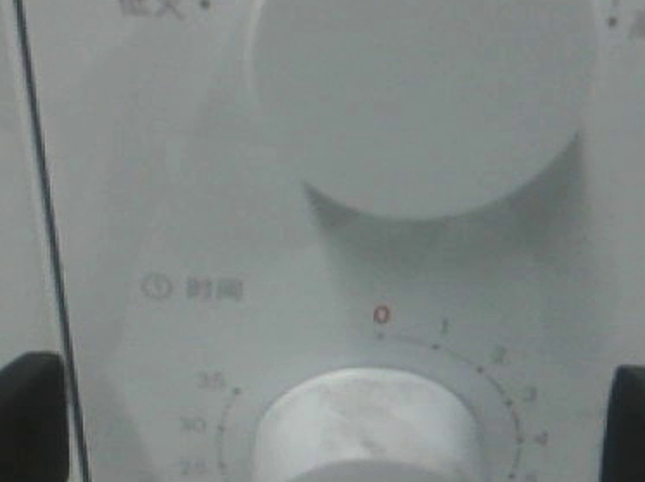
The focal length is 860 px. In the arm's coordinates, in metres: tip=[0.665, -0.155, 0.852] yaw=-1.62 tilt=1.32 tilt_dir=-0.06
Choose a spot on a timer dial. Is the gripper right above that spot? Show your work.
Timer dial: at (372, 475)
Spot straight below the gripper: (347, 418)
Error right in the image ≈ 0.004 m
Error up in the image ≈ -0.006 m
Image right, in the arm's axes = (cos(yaw), sin(yaw)) = (cos(-1.62), sin(-1.62)) = (-0.049, -0.999)
Image up, in the arm's axes = (-sin(yaw), cos(yaw)) = (0.999, -0.049)
Move = error right * image right + error up * image up = 0.004 * (-0.049, -0.999) + (-0.006) * (0.999, -0.049) = (-0.006, -0.004) m
Target = tip + move = (0.665, -0.155) + (-0.006, -0.004) = (0.659, -0.159) m
Distance to move = sqrt((-0.006)^2 + (-0.004)^2) = 0.007 m
Lined up (within 0.02 m)? 0.007 < 0.02, so yes
